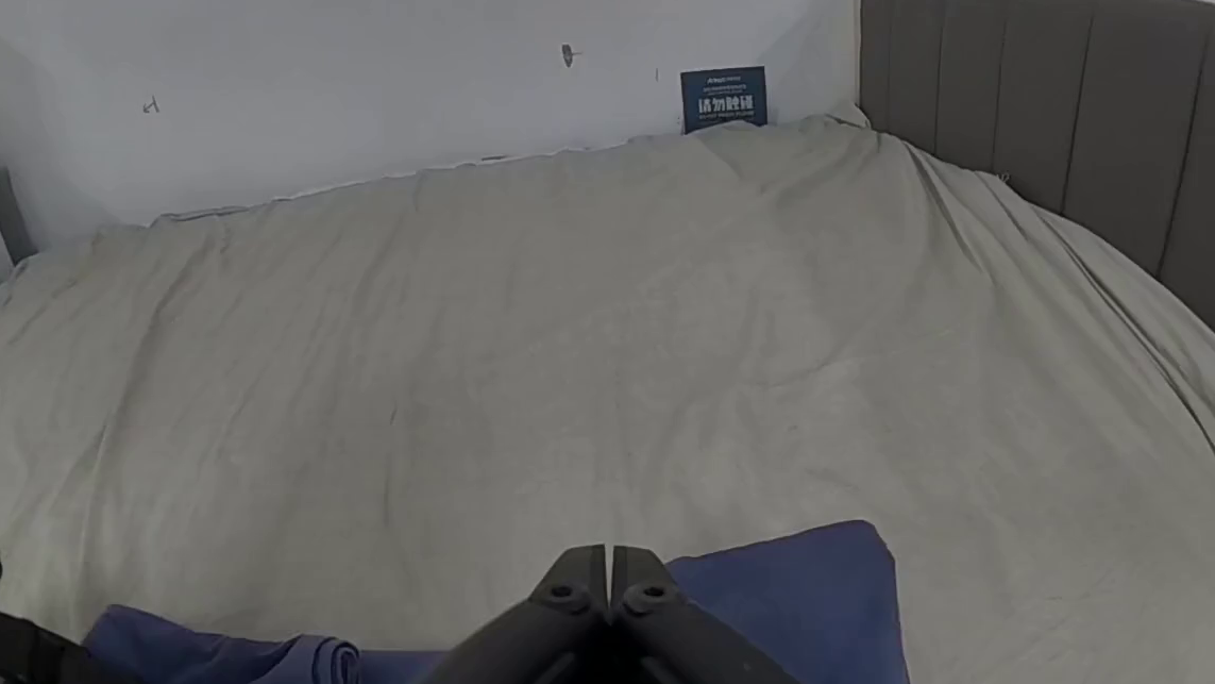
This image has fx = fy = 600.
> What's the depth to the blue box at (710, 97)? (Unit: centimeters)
118.3 centimeters
